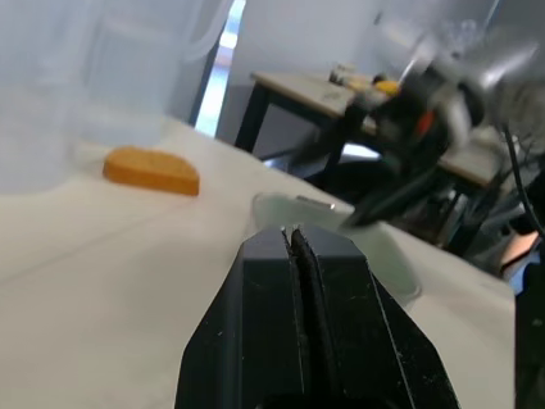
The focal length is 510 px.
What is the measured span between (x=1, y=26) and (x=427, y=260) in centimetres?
56.1

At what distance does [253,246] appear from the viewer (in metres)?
0.081

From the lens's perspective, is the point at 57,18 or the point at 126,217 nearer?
the point at 57,18

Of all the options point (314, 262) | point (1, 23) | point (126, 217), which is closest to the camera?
point (314, 262)

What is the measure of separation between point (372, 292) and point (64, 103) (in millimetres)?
464

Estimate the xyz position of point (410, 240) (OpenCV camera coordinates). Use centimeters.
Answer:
(19.5, 5.1, 72.9)

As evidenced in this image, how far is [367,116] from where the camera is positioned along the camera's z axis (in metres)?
0.380

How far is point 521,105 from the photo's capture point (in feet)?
1.216

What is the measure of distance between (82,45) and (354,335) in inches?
17.57

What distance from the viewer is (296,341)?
0.062m

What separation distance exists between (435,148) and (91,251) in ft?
0.984

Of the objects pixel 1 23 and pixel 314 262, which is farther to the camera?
pixel 1 23

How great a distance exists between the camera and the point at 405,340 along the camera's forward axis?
0.215 feet

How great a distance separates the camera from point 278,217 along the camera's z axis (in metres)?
0.479

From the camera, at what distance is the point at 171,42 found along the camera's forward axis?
0.669m

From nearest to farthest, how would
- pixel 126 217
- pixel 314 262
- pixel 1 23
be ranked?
1. pixel 314 262
2. pixel 1 23
3. pixel 126 217

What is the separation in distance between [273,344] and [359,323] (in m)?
0.012

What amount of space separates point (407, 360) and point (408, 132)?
0.317m

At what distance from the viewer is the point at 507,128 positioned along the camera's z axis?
391 millimetres

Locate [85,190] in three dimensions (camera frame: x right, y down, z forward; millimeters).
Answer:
(-205, -16, 542)

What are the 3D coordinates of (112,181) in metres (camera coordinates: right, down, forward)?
(-0.187, -0.027, 0.579)

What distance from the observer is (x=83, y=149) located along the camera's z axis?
2.041 feet

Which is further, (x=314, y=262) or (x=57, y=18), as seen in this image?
(x=57, y=18)
